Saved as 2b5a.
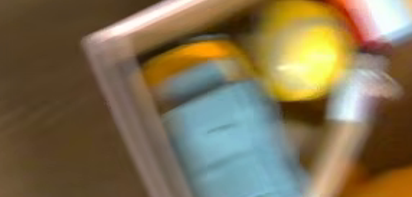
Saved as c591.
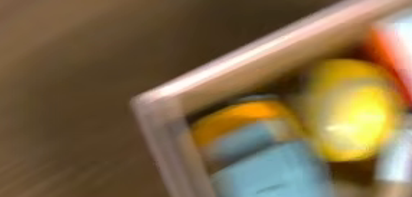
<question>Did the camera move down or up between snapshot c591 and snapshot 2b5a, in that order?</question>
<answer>Down.</answer>
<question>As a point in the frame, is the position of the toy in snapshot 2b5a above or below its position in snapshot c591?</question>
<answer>Above.</answer>
